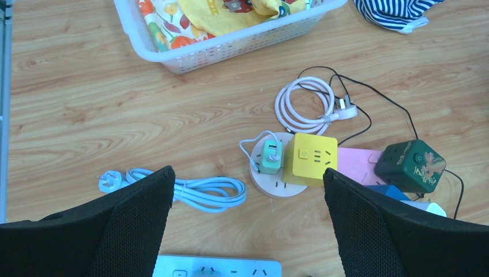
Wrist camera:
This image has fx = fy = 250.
Prompt: With columns numbered from the right edge, is the column shift that would bring the plug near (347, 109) to the centre positive or negative?
1) positive
2) negative
Response: 1

Prompt: With respect to the yellow plastic cube socket, does a leftward slide of the gripper in the camera image move it toward it or away from it?
1) toward it
2) away from it
Response: 2

